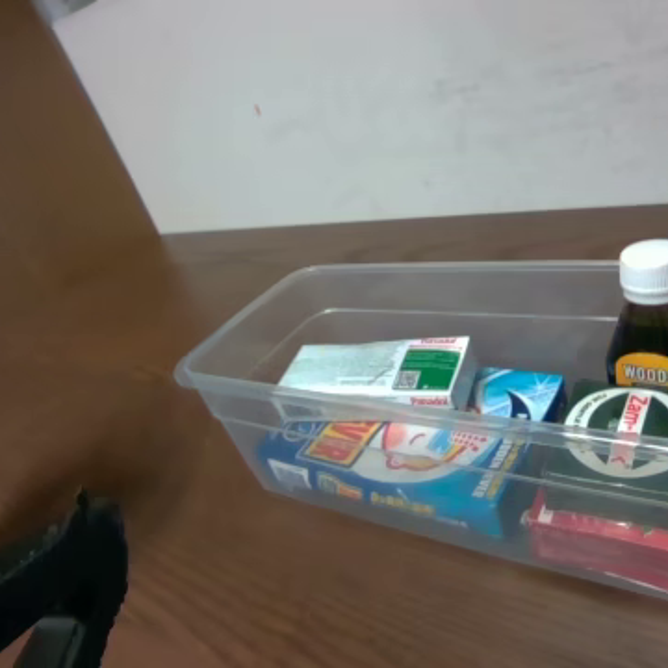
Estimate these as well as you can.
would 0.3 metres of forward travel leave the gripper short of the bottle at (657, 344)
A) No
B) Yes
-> A) No
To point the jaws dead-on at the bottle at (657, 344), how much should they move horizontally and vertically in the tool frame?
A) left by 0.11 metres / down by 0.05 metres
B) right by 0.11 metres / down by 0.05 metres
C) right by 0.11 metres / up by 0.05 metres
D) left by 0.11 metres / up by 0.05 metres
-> B) right by 0.11 metres / down by 0.05 metres
